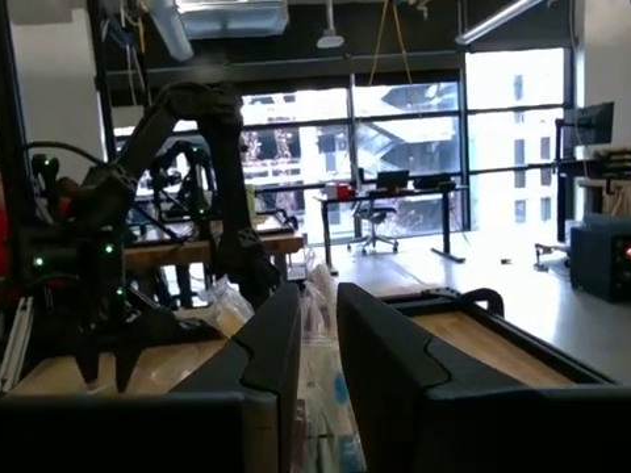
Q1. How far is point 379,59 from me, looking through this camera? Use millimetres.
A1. That's 4533 mm.

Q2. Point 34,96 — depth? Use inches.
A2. Close to 132.7 in.

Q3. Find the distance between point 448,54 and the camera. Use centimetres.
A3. About 461.3 cm.

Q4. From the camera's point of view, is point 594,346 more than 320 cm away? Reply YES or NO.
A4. NO

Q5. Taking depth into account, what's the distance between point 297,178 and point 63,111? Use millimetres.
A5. They're about 2281 mm apart.

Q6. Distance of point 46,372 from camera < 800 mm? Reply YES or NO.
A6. YES

